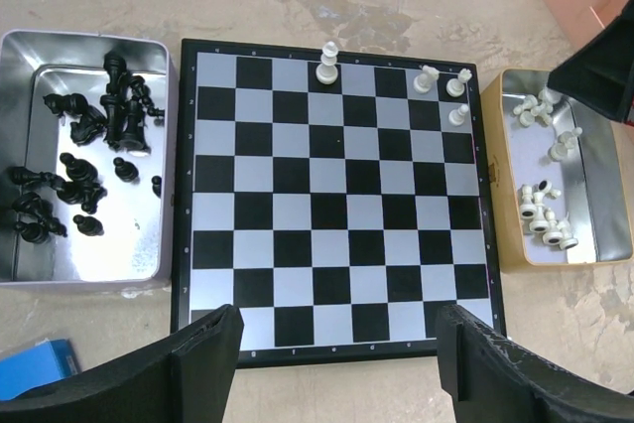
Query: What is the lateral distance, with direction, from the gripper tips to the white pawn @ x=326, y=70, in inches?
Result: 1.1in to the left
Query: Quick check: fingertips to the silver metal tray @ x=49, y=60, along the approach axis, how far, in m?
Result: about 0.262m
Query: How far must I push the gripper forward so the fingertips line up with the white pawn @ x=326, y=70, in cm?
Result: about 28.9cm
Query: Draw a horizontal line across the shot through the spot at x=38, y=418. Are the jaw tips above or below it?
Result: above
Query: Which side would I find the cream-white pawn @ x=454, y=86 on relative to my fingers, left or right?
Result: right
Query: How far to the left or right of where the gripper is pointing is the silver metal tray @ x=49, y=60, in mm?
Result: 252mm to the left
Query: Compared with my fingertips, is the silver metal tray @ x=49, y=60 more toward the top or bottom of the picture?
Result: top
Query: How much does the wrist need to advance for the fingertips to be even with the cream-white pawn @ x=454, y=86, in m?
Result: about 0.308m
